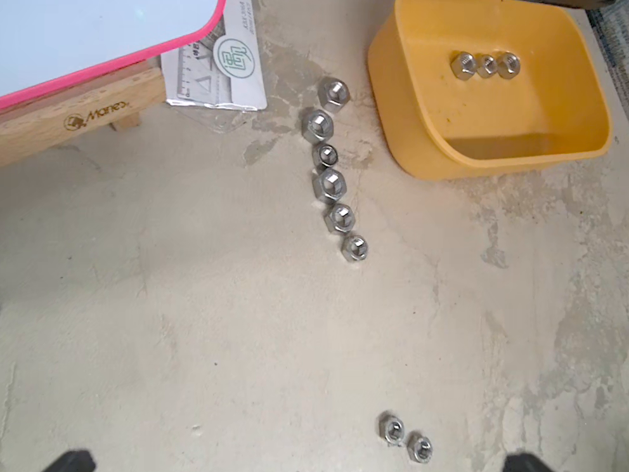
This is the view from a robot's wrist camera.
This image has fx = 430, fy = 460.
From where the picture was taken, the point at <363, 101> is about 38.0 cm away.
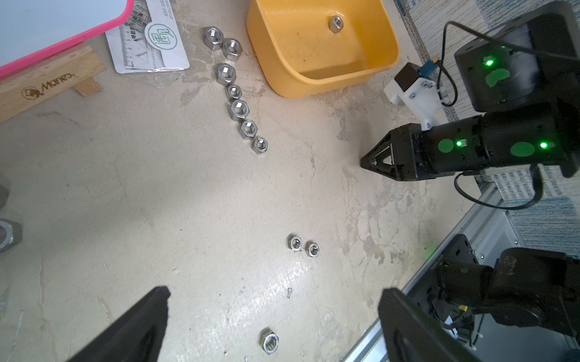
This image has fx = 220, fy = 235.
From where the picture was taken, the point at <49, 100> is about 19.8 cm away.
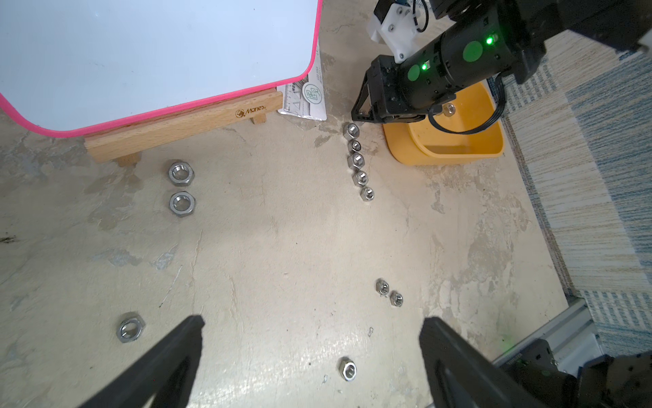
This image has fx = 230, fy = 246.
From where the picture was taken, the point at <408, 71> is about 25.6 cm away.
